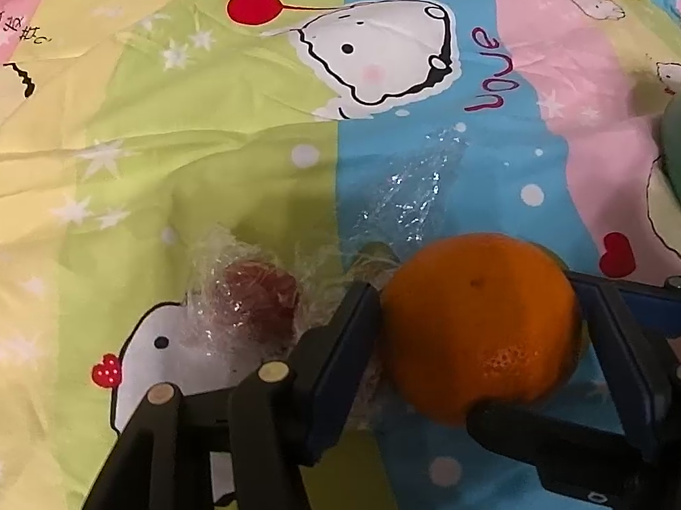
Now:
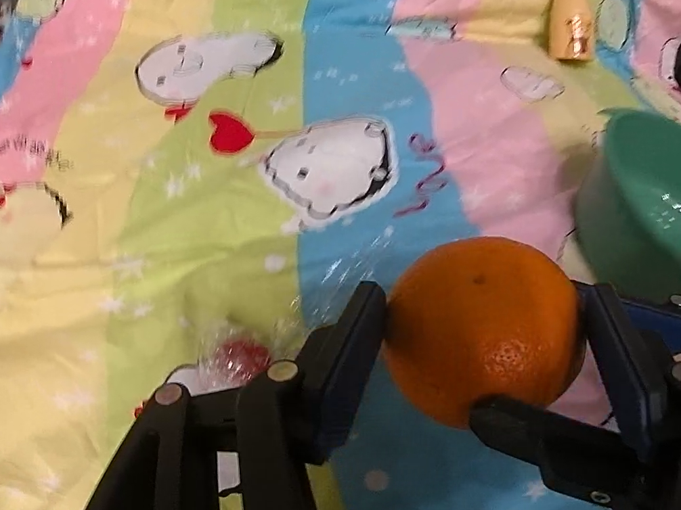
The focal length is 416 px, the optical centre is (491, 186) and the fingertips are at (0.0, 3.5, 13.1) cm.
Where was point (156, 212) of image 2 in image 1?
[146, 85]
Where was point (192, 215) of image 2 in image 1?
[195, 90]
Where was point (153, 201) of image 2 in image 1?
[144, 71]
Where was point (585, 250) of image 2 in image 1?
[672, 181]
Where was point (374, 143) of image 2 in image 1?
[435, 27]
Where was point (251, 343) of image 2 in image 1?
[270, 272]
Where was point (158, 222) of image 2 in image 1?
[148, 98]
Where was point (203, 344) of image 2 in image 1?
[195, 269]
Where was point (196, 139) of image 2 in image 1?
[210, 3]
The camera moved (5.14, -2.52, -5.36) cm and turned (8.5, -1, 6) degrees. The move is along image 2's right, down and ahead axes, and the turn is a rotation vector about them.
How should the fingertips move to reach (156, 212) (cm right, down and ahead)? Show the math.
In image 1: (146, 85)
Lens distortion: too large to triangulate
Depth ≈ 20.1 cm
Right of the camera ≈ -21.3 cm
Down from the camera ≈ 1.7 cm
Offset = (right, down, depth) - fingertips = (-21.3, 1.7, 20.1) - (0.0, 3.5, 13.1) = (-21.3, -1.8, 7.0) cm
Between the fingers? no
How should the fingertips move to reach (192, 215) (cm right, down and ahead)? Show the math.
In image 1: (195, 90)
Lens distortion: too large to triangulate
Depth ≈ 21.2 cm
Right of the camera ≈ -18.8 cm
Down from the camera ≈ 1.9 cm
Offset = (right, down, depth) - fingertips = (-18.8, 1.9, 21.2) - (0.0, 3.5, 13.1) = (-18.8, -1.6, 8.1) cm
Between the fingers? no
